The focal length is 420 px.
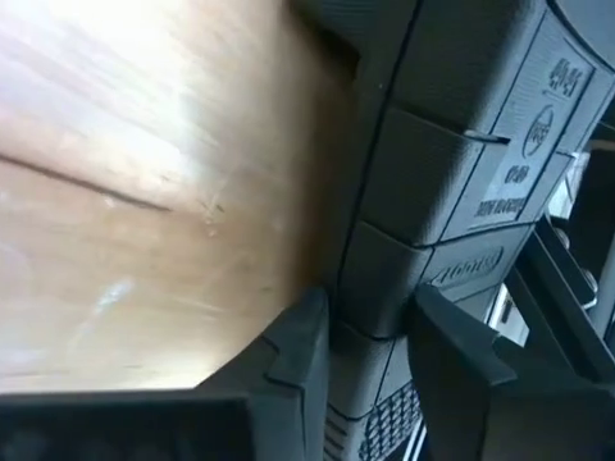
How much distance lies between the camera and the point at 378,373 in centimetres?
10.7

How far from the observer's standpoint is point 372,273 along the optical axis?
0.319ft

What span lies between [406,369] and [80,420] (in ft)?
0.33

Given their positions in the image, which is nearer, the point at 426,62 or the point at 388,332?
the point at 426,62

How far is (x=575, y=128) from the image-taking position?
12.1 cm

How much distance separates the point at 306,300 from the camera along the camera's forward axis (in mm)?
92

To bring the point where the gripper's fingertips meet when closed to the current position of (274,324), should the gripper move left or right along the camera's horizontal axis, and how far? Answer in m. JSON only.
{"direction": "left", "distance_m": 0.024}

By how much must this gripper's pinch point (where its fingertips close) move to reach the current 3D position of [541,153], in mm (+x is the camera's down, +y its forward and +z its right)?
(-39, 2, 47)

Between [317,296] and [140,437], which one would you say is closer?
[140,437]

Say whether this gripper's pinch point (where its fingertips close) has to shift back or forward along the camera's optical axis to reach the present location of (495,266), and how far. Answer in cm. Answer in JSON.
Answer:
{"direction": "forward", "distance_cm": 2.9}

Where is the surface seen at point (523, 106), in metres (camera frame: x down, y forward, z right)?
(-0.027, 0.087, 0.047)

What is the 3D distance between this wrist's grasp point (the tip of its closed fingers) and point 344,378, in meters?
0.02

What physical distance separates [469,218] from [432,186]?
0.02m

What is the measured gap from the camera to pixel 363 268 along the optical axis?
98 mm

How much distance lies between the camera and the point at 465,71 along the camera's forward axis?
3.01 inches

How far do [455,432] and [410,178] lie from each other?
50 mm

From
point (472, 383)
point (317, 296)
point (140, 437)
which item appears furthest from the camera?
point (317, 296)

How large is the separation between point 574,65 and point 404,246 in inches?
2.39

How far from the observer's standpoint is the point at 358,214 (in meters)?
0.10

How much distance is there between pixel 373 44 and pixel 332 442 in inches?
4.24

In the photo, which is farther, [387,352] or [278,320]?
[387,352]

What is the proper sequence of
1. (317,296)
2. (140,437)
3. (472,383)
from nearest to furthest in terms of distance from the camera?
(140,437), (472,383), (317,296)

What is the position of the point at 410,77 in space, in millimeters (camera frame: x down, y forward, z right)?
(-31, 82, 21)

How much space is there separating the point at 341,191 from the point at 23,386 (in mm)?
70

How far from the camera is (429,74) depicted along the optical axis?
80 mm

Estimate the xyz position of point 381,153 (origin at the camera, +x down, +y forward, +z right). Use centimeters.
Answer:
(-1.7, 9.0, 1.6)

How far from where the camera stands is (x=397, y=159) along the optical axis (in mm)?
88
